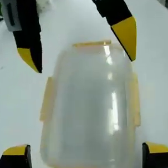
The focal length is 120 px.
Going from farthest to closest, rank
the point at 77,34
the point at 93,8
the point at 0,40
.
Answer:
the point at 0,40 > the point at 93,8 > the point at 77,34

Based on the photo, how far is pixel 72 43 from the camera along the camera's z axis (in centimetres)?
28.8

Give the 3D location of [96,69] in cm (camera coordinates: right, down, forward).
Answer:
(2.5, -3.0, 23.2)

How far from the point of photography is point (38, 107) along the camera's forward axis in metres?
0.227

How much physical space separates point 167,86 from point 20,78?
0.340 m

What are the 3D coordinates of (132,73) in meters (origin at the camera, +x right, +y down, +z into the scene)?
(0.091, -0.021, 0.209)

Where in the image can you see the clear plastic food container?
(90, 112)

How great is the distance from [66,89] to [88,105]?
55mm

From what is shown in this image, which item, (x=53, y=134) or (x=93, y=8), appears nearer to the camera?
(x=53, y=134)

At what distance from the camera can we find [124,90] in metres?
0.198

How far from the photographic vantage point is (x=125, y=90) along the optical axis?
0.649 feet

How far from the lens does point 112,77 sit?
215 millimetres

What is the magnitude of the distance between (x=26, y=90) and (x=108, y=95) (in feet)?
0.609

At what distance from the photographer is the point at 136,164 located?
139mm

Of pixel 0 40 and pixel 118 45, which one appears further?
pixel 0 40

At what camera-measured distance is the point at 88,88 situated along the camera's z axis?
0.709ft

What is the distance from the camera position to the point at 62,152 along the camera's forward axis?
0.174 meters

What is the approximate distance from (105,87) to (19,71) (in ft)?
0.792
